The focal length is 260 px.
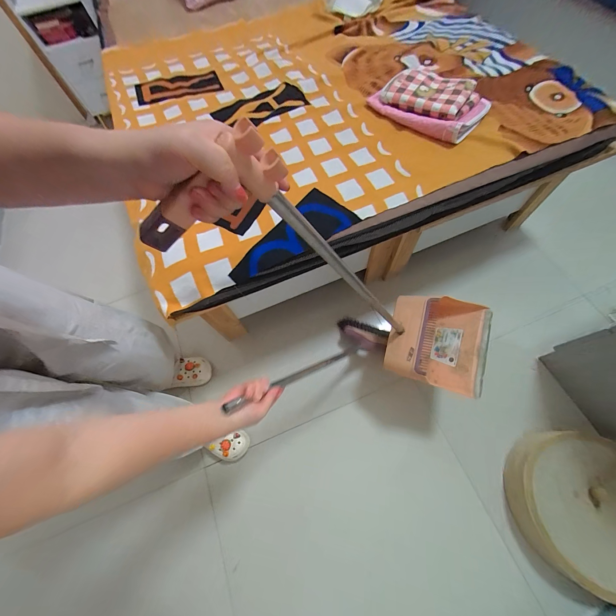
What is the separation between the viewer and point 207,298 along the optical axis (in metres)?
0.649

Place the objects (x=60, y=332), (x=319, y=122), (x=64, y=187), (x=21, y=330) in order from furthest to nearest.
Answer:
1. (x=319, y=122)
2. (x=60, y=332)
3. (x=21, y=330)
4. (x=64, y=187)

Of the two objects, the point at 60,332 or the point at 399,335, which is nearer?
the point at 60,332

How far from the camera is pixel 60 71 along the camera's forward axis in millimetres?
1364

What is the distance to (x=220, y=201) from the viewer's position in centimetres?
23.1

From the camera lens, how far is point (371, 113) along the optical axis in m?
0.856

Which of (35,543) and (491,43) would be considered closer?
(35,543)

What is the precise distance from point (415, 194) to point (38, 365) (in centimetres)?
87.4

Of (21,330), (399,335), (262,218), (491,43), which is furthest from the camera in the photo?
(491,43)

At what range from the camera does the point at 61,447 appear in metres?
0.257

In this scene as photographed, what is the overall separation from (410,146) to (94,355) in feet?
3.127

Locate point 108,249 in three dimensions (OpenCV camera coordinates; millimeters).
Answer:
(-909, -268, 1195)

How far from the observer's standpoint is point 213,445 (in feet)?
2.804

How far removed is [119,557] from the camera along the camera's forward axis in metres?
0.853

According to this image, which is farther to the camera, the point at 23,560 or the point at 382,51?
the point at 382,51

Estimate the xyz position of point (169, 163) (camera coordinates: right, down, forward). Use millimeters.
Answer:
(-102, -106, 193)

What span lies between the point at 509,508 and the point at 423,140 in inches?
44.22

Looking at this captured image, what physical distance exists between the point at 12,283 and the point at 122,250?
90.1 cm

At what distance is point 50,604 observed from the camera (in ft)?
2.558

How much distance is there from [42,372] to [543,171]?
4.330 feet

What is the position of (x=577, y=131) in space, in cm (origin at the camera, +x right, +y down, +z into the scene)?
(78.9, -51.6, 76.9)

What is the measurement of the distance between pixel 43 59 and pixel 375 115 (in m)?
1.796

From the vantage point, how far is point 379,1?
123.8 cm
